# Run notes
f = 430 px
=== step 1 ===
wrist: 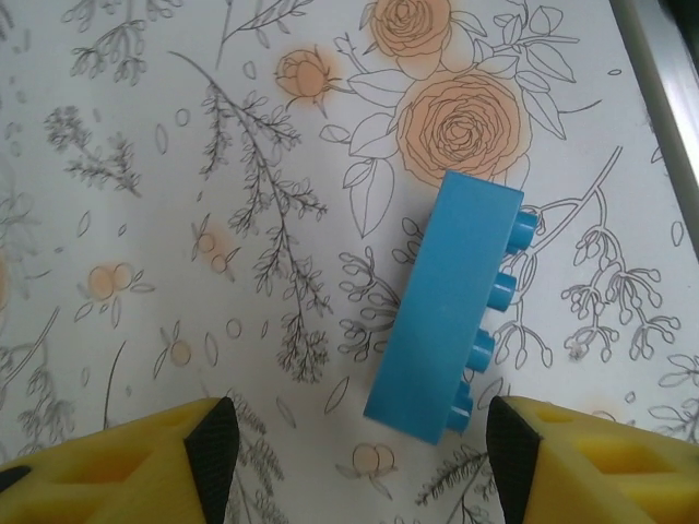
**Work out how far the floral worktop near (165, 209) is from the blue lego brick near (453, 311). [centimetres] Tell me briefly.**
Around 11.1 centimeters, point to point.

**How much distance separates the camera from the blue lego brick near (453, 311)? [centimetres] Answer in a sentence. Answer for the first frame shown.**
That's 10.1 centimeters.

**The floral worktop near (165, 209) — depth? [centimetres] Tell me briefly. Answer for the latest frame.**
Estimated at 15.5 centimeters.

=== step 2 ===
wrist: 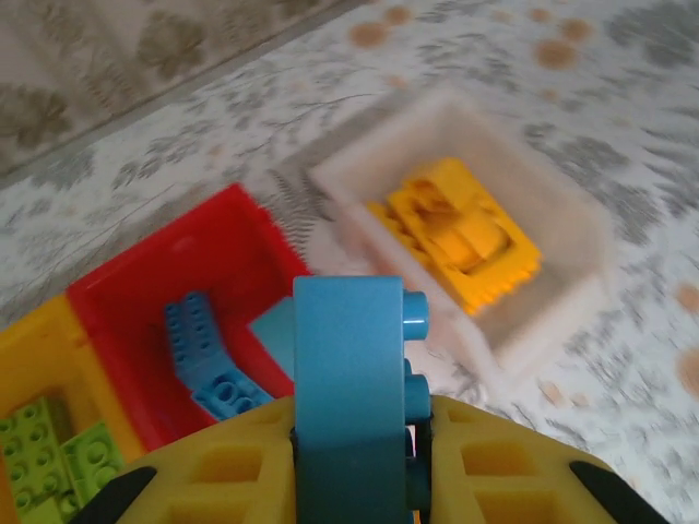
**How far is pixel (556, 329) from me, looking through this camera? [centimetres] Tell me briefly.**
26.3 centimeters.

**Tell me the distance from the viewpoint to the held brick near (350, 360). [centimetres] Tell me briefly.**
Roughly 7.2 centimeters.

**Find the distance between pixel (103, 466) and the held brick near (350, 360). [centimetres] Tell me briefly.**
Just about 24.8 centimeters.

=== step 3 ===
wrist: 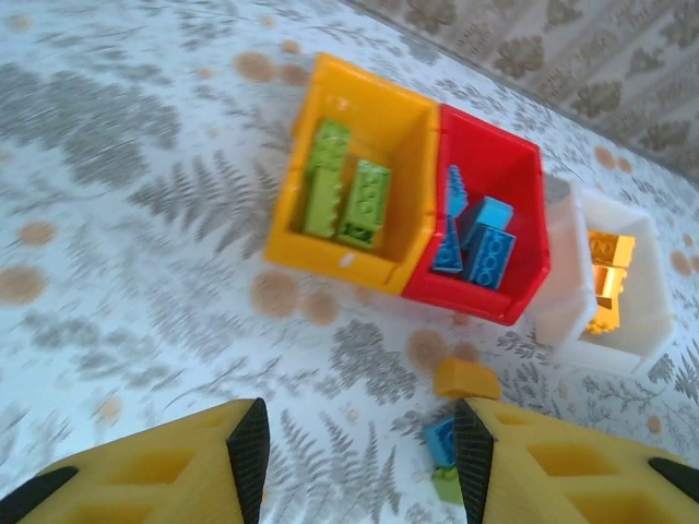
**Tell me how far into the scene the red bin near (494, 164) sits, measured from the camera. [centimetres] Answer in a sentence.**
Its depth is about 44.6 centimeters.

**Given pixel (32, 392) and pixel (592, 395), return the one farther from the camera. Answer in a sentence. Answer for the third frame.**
It's pixel (592, 395).

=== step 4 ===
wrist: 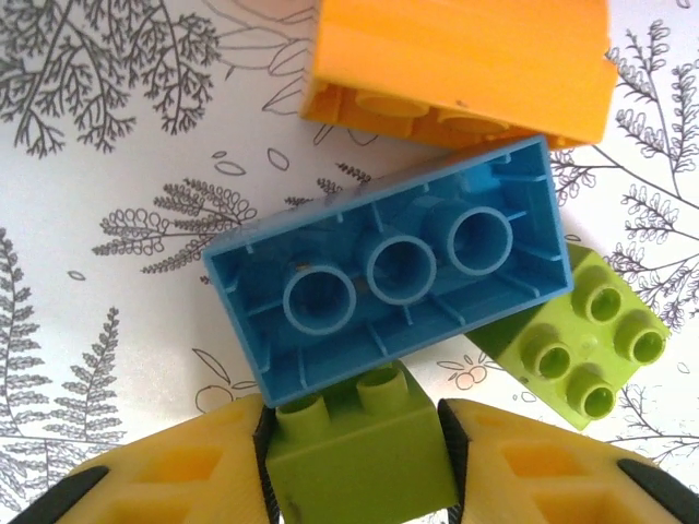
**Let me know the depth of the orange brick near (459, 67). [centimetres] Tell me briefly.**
Close to 6.1 centimeters.

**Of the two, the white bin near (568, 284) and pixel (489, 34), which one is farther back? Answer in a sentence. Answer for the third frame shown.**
Pixel (489, 34), it's more distant.

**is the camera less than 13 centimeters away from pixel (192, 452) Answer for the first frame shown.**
yes

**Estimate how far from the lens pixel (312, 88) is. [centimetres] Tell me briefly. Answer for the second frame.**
About 40.0 centimeters.

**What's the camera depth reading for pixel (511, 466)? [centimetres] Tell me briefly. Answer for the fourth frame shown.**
6.9 centimeters.

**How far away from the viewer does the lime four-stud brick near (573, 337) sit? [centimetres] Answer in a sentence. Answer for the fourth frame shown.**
It's 9.2 centimeters away.

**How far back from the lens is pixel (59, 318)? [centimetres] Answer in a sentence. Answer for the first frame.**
That's 16.2 centimeters.

